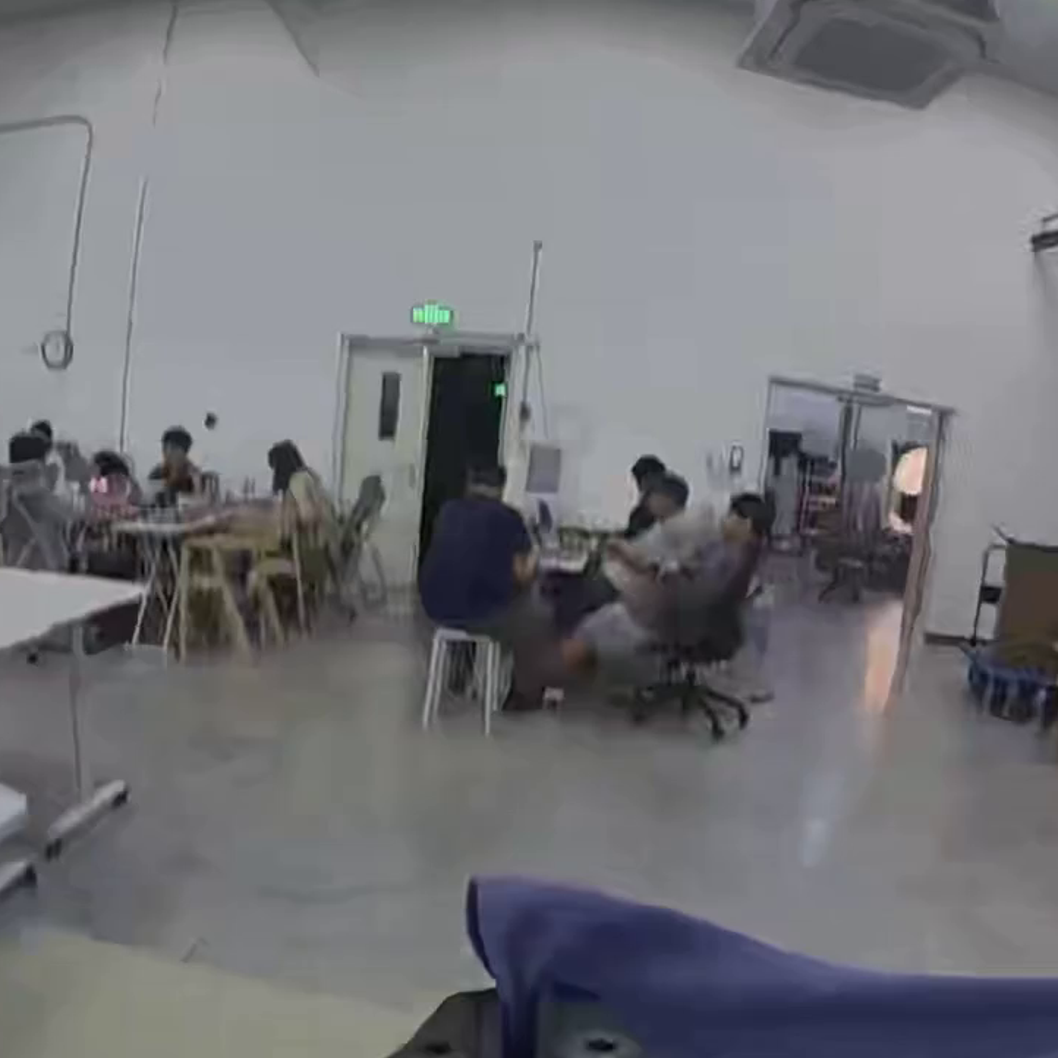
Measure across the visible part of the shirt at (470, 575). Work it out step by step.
Real span ≈ 58.8 cm
Edges: (456, 625), (493, 496)
Apparent span = sqrt((493 - 456)^2 + (625 - 496)^2) = 134 px
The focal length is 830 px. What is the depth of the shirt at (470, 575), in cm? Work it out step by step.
Depth = focal length * real span / apparent span = 830 * 58.8 / 134 = 364.2 cm
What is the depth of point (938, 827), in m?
3.186
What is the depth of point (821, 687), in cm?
512.3
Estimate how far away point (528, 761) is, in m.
3.564
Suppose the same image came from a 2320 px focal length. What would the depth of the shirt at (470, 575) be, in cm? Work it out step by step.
Depth = focal length * real span / apparent span = 2320 * 58.8 / 134 = 1018.0 cm
